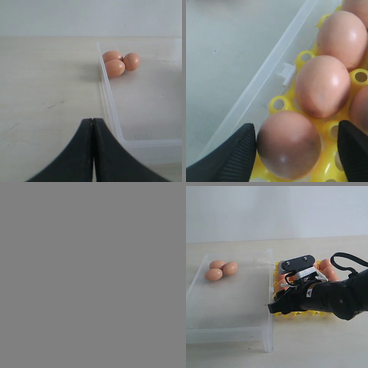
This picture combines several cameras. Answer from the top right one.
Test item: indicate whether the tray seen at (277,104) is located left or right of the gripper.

Left.

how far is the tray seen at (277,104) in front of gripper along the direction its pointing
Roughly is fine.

~4 cm.

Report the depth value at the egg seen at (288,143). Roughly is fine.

~11 cm.

